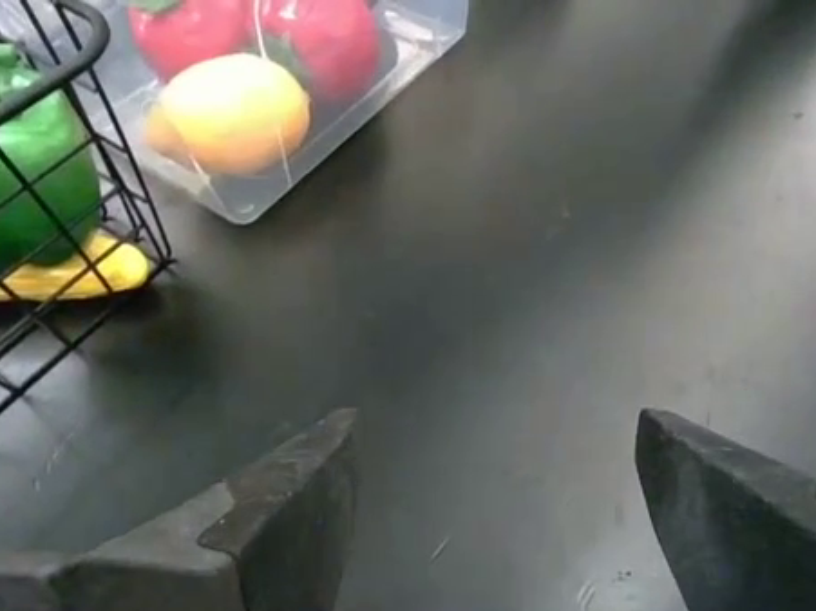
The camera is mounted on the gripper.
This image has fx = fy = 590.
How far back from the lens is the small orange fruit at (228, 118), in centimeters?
Close to 25.4 cm.
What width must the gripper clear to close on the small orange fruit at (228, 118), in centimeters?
About 7.3 cm across.
